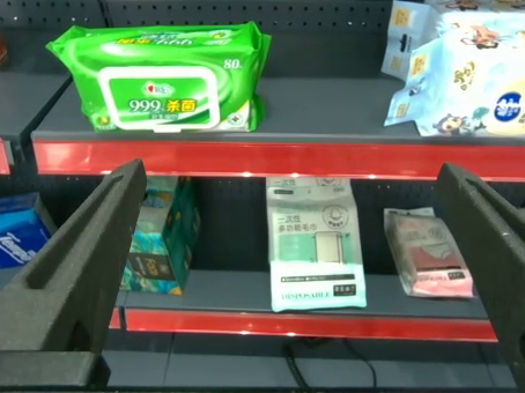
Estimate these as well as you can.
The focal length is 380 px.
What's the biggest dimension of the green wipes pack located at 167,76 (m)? roughly 0.18 m
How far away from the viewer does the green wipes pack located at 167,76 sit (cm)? roughly 36 cm
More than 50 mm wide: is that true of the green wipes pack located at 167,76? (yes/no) yes
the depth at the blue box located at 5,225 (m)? roughly 0.66 m
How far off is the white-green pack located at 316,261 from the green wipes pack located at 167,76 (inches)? roughly 18 in
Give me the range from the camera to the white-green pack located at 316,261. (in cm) roughly 69 cm
